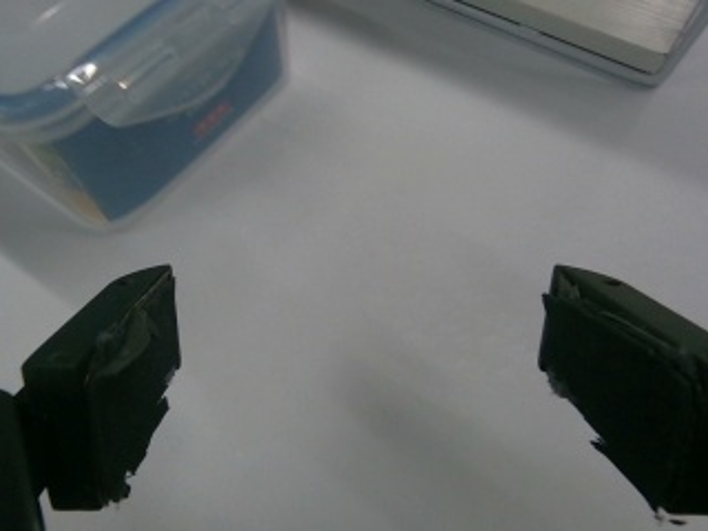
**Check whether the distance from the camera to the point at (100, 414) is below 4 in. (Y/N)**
Y

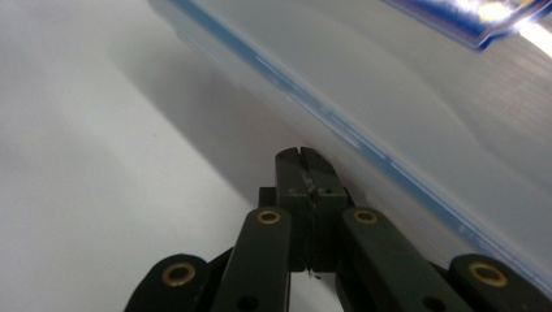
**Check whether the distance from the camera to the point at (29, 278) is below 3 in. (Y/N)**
N

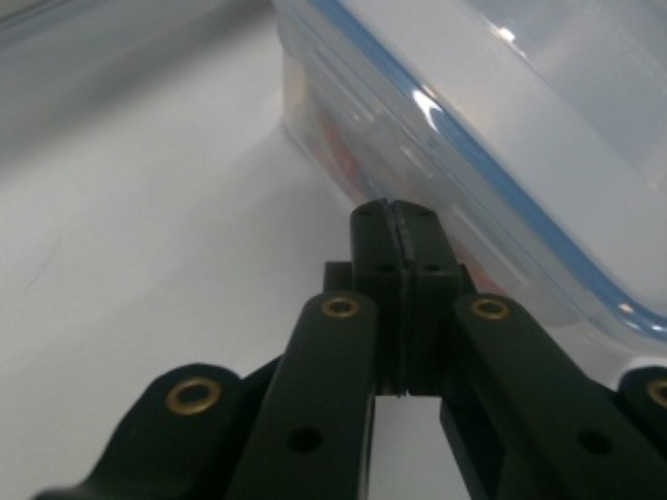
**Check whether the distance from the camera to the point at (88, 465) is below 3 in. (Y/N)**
N

